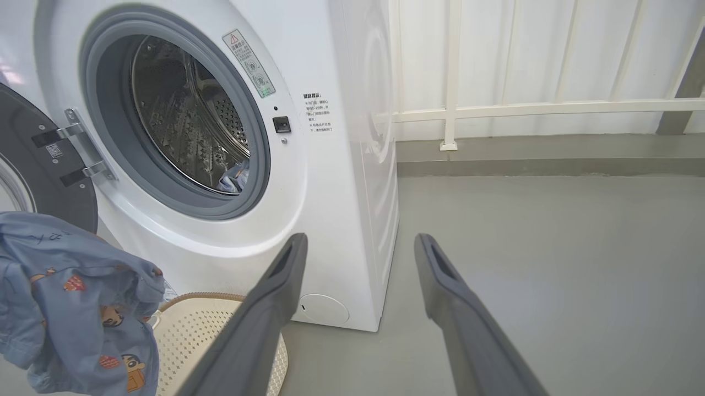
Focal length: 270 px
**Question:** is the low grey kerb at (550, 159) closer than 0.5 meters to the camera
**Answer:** no

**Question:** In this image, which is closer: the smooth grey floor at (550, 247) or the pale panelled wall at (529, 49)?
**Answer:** smooth grey floor

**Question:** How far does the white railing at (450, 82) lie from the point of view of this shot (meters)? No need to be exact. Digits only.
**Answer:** 0.97

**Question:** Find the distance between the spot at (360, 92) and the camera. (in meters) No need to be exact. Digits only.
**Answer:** 0.37

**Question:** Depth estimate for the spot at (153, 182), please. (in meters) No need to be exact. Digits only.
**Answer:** 0.49

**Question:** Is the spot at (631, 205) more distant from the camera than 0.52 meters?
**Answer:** yes

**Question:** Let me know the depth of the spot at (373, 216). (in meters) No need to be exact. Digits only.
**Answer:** 0.48

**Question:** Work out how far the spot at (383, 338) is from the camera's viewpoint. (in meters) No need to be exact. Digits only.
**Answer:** 0.55

